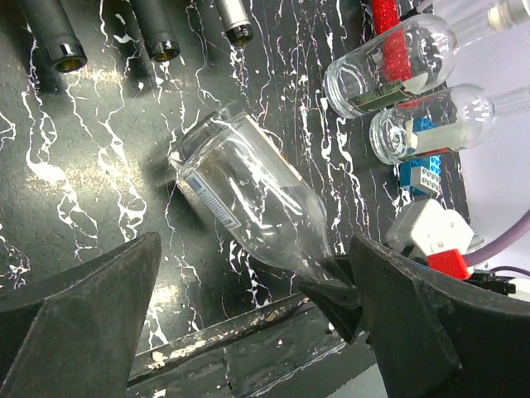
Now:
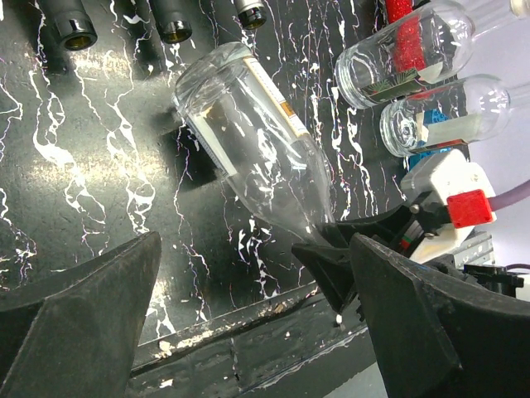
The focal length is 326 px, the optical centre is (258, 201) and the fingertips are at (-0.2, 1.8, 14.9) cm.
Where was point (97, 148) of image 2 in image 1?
[89, 165]
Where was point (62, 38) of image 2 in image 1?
[53, 62]
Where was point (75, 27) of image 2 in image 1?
[66, 51]
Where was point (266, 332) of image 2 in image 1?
[258, 341]
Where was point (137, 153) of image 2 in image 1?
[128, 169]
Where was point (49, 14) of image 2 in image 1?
[40, 40]
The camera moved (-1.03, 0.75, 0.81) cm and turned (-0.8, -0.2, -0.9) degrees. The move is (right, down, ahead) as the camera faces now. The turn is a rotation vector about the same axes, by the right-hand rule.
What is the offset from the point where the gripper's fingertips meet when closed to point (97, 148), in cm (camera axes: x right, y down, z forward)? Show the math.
Same point in image 1: (89, 165)
Lens distortion: small
With the camera's turn undone = (89, 165) rotated by (0.8, 0.2, 0.9) degrees = (91, 158)
Parallax in y = 158 - 148 = 10 px
Pixels from centre = 158 - 201 = -43 px
Depth = (focal length × move down - pixels from centre × move ahead) / parallax = (326 × 0.75 - (-43) × 0.81) / 10 = (244.5 - (-34.83)) / 10 = 279.33 / 10 = 27.9 cm
Right of the camera ≈ -14.0 cm
Down from the camera ≈ -4.6 cm
From the fingertips = (right, down, depth) - fingertips = (-14.0, -4.6, 27.9) - (-0.2, 1.8, 14.9) = (-13.8, -6.4, 13.0) cm
Between the fingers? no
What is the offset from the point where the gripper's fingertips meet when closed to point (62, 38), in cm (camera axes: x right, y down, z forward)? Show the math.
Same point in image 1: (53, 62)
Lens distortion: small
With the camera's turn undone = (53, 62) rotated by (0.8, 0.2, 0.9) degrees = (56, 54)
Parallax in y = 54 - 38 = 16 px
Pixels from centre = 54 - 201 = -147 px
Depth = (focal length × move down - pixels from centre × move ahead) / parallax = (326 × 0.75 - (-147) × 0.81) / 16 = (244.5 - (-119.07)) / 16 = 363.57 / 16 = 22.7 cm
Right of the camera ≈ -13.9 cm
Down from the camera ≈ -11.5 cm
From the fingertips = (right, down, depth) - fingertips = (-13.9, -11.5, 22.7) - (-0.2, 1.8, 14.9) = (-13.7, -13.3, 7.8) cm
Between the fingers? no
